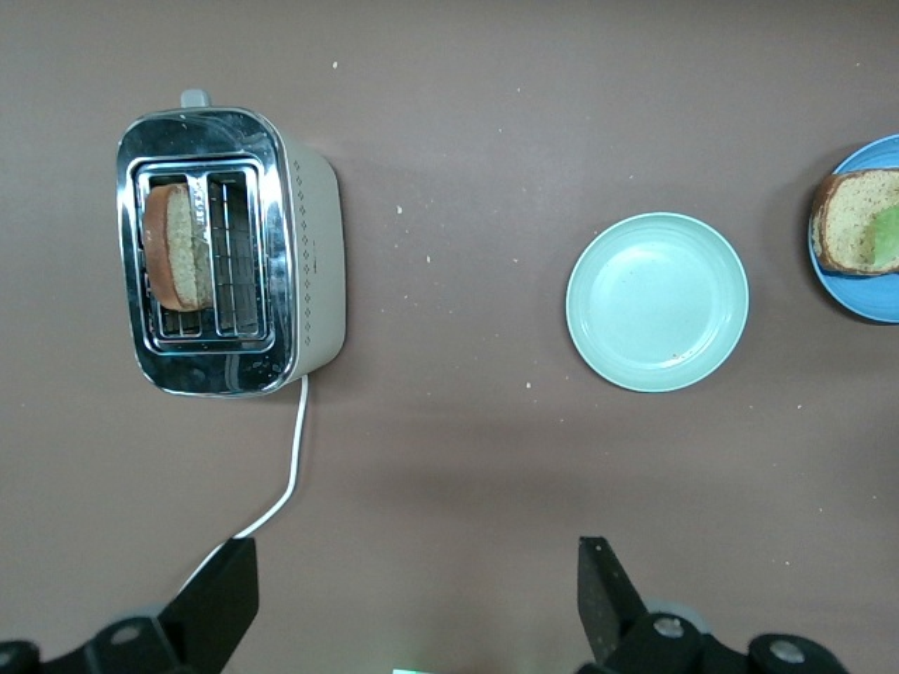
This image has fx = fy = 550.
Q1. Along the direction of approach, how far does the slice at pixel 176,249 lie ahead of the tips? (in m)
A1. 0.276 m.

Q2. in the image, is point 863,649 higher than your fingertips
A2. No.

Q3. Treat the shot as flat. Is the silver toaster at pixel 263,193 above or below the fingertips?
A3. Above.

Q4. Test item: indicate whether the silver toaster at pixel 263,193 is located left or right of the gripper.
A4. Left.

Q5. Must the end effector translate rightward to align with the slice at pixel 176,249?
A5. No.

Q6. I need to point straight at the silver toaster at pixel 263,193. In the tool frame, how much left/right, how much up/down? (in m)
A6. Left by 0.149 m, up by 0.161 m.

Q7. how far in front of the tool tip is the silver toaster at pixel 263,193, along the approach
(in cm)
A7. 30.3 cm.

